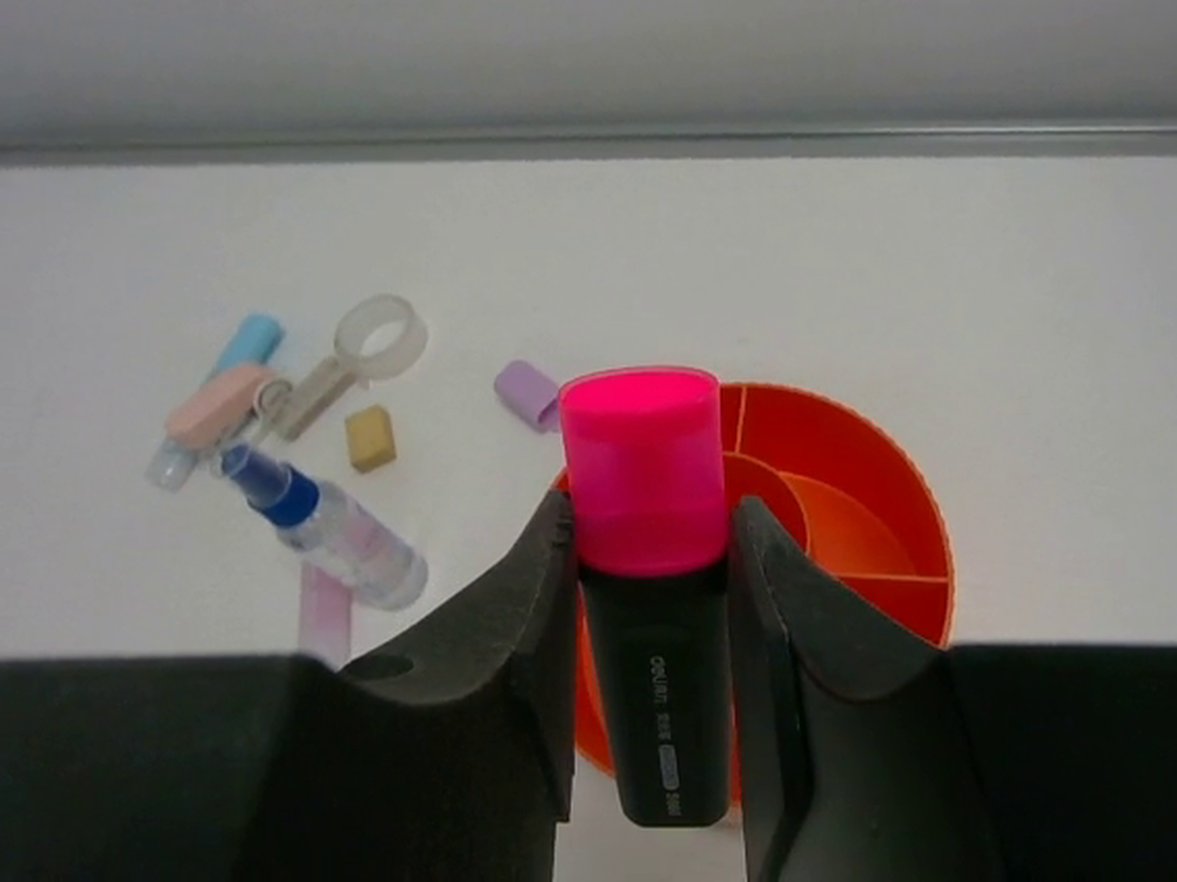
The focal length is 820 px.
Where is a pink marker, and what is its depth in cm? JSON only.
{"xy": [642, 434], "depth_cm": 11.8}
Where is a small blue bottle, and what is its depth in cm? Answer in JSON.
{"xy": [314, 517], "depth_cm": 32.7}
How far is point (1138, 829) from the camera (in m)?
0.030
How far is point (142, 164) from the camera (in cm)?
69.2
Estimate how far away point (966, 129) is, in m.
0.517
